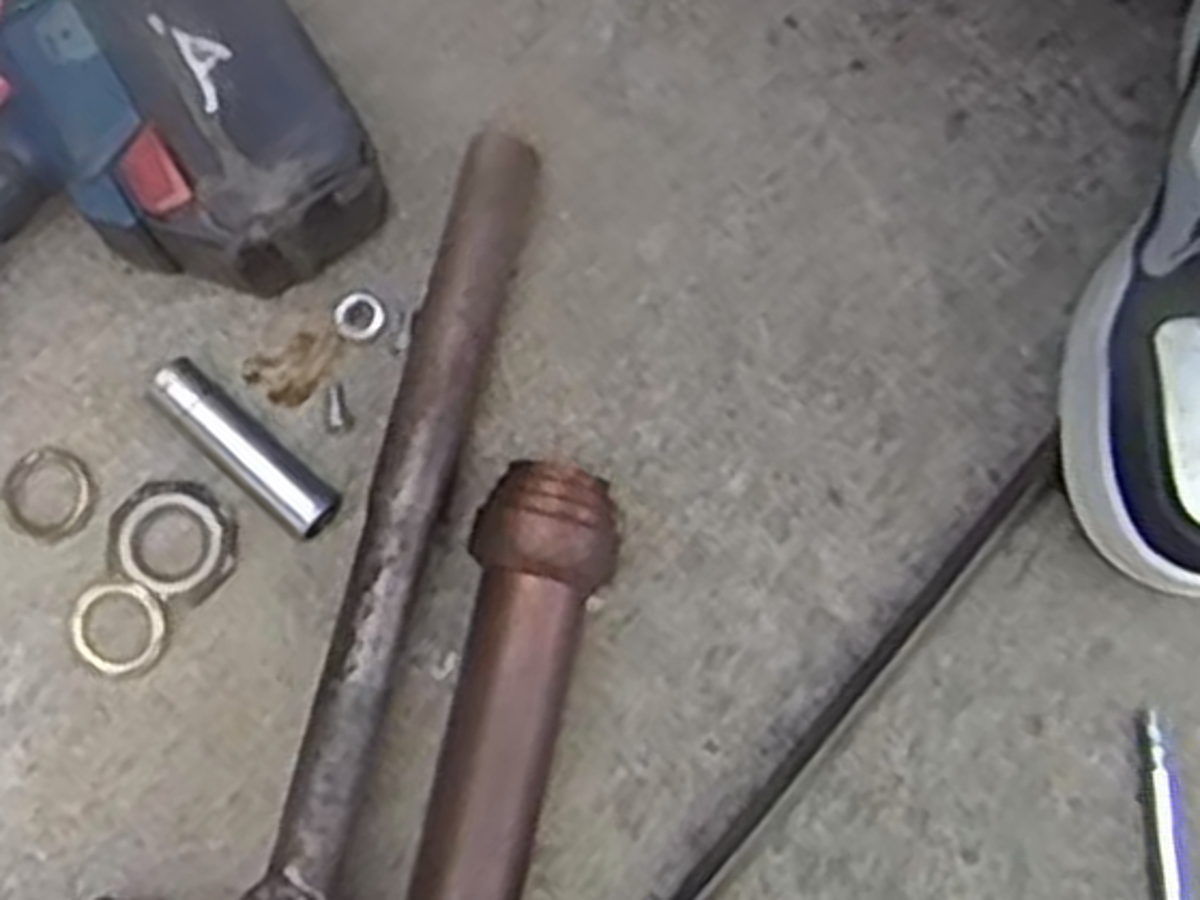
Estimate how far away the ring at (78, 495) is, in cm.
55.7
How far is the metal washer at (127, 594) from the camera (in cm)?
54.8
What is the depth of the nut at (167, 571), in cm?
55.5
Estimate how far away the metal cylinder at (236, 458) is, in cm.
55.7
